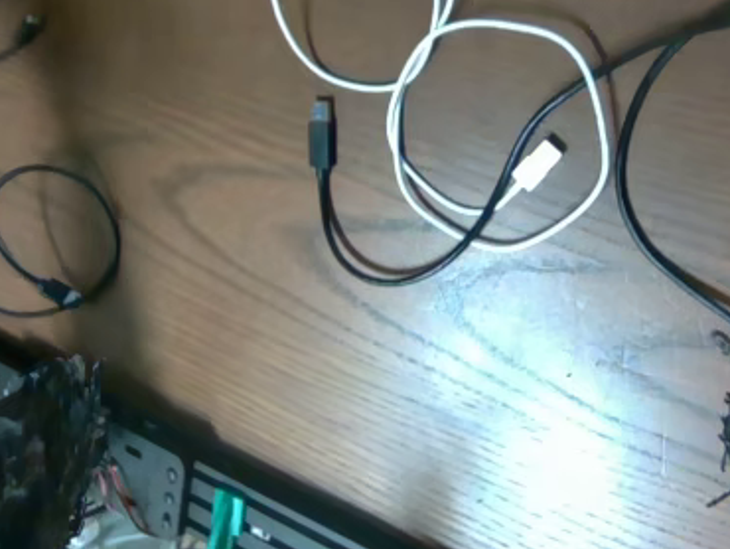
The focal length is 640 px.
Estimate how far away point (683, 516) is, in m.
0.33
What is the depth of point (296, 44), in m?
0.38
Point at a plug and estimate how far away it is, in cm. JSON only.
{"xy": [324, 145], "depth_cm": 37.7}
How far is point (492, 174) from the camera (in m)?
0.34
